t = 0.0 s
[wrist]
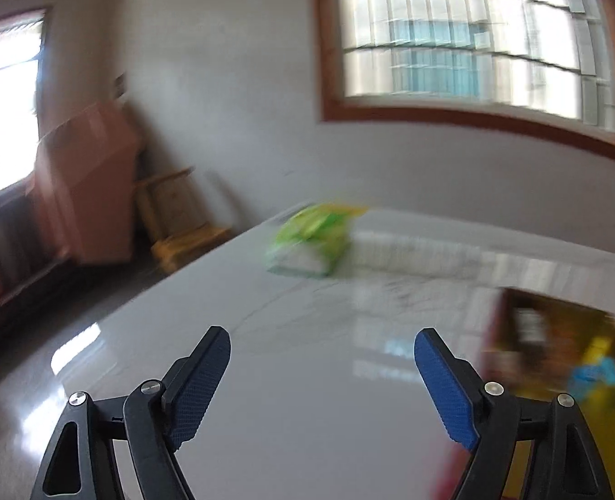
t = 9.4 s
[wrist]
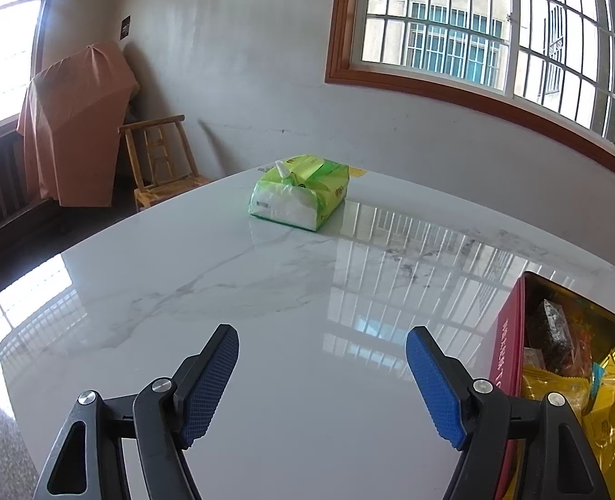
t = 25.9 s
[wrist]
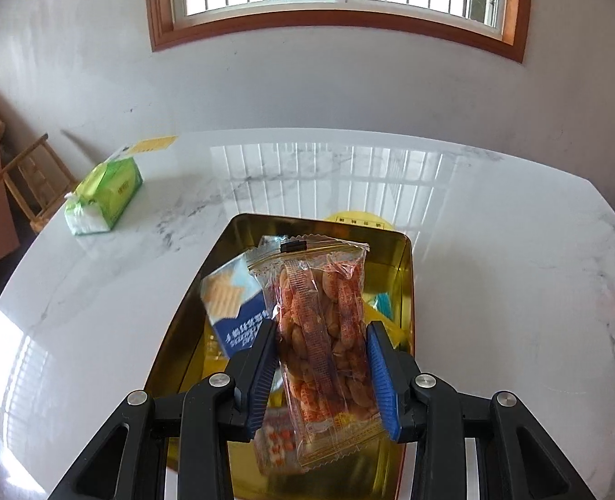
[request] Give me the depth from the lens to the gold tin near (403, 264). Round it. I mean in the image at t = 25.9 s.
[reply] around 24 centimetres
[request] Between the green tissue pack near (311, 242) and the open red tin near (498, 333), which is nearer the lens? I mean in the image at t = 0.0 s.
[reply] the open red tin
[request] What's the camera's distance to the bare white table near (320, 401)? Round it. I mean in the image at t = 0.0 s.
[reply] around 22 centimetres
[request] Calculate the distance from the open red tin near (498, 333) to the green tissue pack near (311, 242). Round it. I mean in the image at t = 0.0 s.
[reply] around 27 centimetres
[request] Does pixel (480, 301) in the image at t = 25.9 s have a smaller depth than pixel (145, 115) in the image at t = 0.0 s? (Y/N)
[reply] Y
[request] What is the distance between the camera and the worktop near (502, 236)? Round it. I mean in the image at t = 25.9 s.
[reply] around 31 centimetres
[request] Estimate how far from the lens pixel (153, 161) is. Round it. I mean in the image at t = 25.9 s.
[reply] around 49 centimetres
